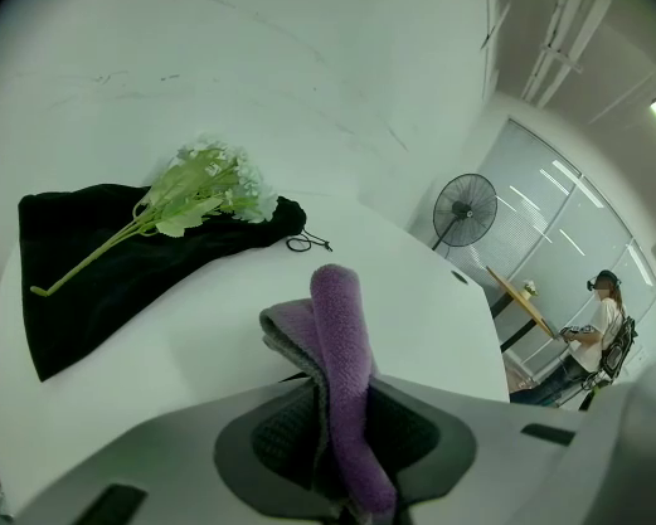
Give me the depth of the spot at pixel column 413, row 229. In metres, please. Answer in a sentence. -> The spot at pixel column 413, row 229 has a depth from the camera of 2.177 metres.
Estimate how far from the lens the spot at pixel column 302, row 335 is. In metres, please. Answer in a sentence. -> In this image, the depth of the spot at pixel column 302, row 335 is roughly 0.095 metres.
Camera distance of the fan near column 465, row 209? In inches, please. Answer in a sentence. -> Seen from the camera, the fan near column 465, row 209 lies at a depth of 64.0 inches.
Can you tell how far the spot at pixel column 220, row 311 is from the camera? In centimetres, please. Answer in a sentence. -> Looking through the camera, the spot at pixel column 220, row 311 is about 14.1 centimetres away.
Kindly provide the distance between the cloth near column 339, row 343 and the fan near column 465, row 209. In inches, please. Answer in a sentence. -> The actual distance between the cloth near column 339, row 343 and the fan near column 465, row 209 is close to 84.0 inches.
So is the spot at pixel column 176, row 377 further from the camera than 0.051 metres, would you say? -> Yes
